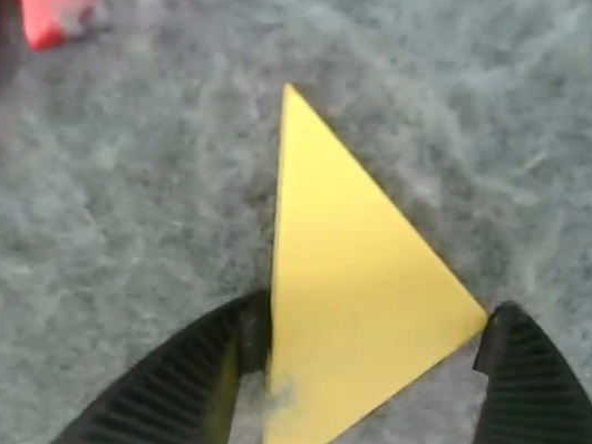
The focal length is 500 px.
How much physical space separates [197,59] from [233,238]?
1.44 inches

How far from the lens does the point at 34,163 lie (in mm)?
97

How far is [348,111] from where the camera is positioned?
0.10 meters

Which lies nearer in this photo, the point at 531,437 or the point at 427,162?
the point at 531,437

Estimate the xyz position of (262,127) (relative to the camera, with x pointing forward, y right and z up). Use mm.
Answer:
(98, -7, 18)

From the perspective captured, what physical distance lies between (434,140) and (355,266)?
0.03 meters

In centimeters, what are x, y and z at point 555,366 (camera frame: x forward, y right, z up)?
(9.6, 5.0, -2.8)

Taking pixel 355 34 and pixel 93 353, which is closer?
pixel 355 34

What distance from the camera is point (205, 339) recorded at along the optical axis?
0.334ft

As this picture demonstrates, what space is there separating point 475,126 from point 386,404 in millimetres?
74

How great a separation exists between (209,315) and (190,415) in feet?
0.09

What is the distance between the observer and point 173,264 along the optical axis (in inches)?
4.27

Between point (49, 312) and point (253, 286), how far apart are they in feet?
0.15

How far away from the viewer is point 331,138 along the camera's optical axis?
0.10 m

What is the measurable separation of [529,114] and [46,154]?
0.312 feet

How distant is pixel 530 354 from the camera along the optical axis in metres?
0.10

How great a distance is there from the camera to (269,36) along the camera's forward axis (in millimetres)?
91

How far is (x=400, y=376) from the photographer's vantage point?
11.8 cm

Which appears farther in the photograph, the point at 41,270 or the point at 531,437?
the point at 41,270

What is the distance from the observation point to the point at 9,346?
112 millimetres

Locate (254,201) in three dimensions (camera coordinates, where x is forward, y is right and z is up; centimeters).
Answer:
(10.4, -0.9, 0.4)
